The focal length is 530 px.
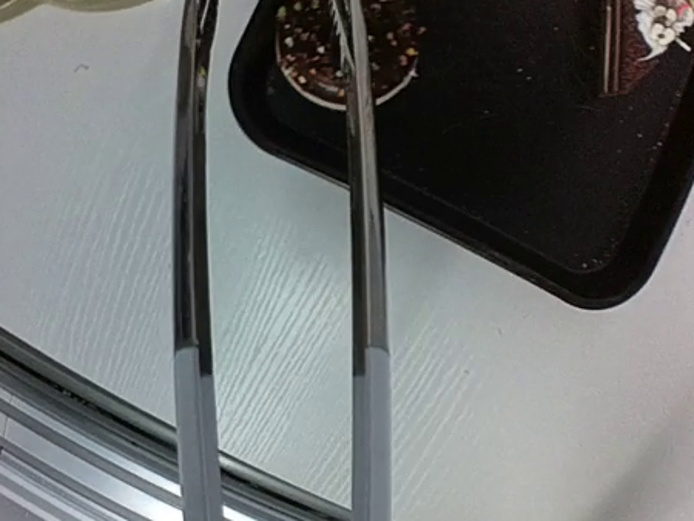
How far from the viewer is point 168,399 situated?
293 mm

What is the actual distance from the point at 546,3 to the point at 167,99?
0.21 meters

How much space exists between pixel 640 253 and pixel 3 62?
379mm

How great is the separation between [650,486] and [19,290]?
434mm

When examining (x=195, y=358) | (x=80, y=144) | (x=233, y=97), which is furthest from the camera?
(x=80, y=144)

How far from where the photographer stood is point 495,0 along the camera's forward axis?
252 millimetres

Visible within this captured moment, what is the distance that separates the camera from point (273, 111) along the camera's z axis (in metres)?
0.26

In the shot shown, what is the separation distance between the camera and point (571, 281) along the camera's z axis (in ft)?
0.87

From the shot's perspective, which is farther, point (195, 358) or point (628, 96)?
point (628, 96)

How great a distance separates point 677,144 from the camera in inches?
10.01

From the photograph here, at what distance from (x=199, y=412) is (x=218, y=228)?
207mm

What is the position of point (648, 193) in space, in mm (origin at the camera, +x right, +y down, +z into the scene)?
(170, -39, 265)

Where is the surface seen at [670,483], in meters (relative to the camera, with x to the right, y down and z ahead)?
(0.230, 0.150, 0.302)

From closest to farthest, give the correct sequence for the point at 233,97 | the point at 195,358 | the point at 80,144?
the point at 195,358, the point at 233,97, the point at 80,144

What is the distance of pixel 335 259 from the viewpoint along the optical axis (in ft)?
0.91

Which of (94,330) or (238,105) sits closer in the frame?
(238,105)

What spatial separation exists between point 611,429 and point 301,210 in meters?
0.23

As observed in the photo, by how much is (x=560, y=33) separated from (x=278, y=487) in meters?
0.31

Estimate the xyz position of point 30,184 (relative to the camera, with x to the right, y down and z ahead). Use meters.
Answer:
(-0.184, -0.047, 0.270)

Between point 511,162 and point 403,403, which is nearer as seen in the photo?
point 511,162

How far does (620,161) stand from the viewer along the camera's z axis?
0.27 m

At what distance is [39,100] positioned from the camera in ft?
0.86

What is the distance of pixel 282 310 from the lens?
282mm
